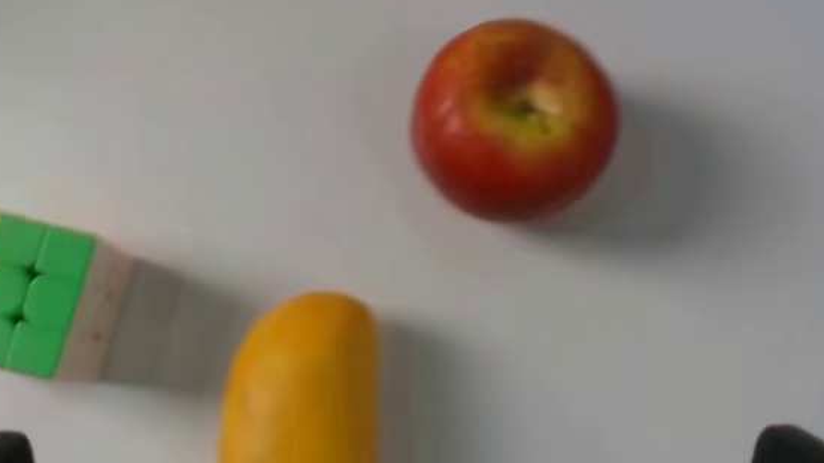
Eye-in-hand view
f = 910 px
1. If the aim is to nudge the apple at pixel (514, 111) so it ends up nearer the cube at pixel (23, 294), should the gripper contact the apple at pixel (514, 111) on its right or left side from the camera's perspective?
right
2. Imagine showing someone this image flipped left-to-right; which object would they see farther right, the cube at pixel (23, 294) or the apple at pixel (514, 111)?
the cube
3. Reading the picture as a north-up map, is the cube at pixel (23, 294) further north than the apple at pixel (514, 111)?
no
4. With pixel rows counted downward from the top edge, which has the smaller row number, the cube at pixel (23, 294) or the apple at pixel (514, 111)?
the apple
